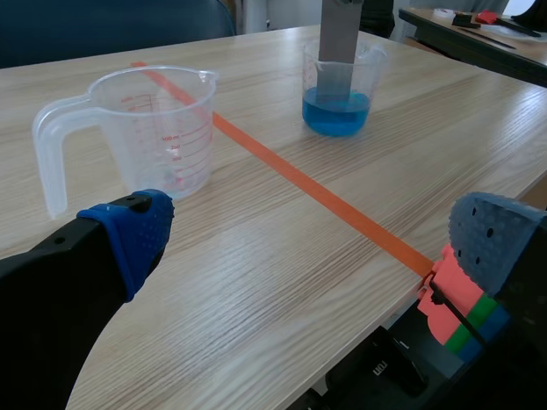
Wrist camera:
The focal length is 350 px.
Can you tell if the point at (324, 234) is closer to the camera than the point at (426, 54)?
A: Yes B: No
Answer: A
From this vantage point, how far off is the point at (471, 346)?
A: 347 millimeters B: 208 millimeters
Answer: B
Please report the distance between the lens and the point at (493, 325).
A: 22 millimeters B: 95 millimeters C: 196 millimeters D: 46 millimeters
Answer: C
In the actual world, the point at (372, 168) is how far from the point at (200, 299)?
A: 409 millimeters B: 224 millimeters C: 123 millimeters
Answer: B
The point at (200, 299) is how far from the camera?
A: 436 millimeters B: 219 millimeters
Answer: B
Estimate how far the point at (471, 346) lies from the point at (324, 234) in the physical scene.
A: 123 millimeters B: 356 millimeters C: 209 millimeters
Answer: A
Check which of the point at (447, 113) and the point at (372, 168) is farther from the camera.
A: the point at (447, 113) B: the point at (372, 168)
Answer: A
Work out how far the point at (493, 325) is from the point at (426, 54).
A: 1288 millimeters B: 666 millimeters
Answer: B
